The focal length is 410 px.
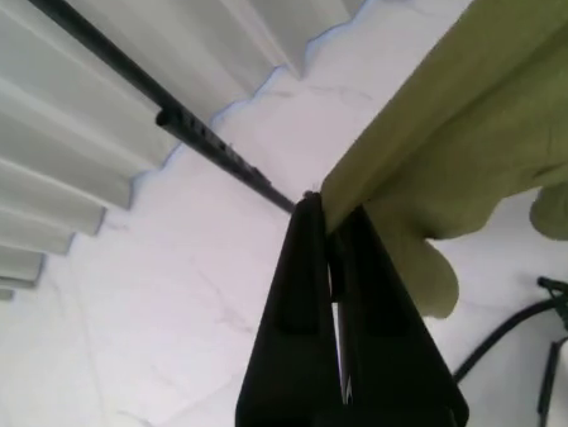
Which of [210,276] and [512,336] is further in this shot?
[210,276]

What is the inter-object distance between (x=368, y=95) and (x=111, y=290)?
107.5 centimetres

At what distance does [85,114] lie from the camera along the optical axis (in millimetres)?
1212

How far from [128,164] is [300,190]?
25.94 inches

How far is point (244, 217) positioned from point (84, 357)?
28.98 inches

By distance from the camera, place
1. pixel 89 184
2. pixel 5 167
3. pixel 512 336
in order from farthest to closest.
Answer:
pixel 89 184 → pixel 5 167 → pixel 512 336

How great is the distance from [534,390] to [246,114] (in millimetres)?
1131

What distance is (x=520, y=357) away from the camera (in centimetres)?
88.3

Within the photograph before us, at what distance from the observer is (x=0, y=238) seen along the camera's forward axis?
4.488 ft

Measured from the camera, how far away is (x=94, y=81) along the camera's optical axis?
1120 millimetres

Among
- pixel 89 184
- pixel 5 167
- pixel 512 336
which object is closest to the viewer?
pixel 512 336

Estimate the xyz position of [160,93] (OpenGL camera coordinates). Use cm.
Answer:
(-14.2, 13.7, -47.1)

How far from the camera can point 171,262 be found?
1.36 meters

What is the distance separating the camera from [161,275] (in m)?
1.36

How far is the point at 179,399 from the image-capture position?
3.903 ft

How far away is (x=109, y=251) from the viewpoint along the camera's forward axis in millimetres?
1492

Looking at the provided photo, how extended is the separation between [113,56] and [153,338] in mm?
1068

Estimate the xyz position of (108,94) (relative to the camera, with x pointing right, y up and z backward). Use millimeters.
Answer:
(-501, 339, -1173)

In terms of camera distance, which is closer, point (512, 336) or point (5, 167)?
point (512, 336)

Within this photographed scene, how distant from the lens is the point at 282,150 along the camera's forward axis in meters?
1.31

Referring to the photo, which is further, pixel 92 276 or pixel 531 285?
pixel 92 276

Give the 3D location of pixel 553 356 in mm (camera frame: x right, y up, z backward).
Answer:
(457, -243, -683)

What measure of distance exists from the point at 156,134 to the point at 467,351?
3.704 ft
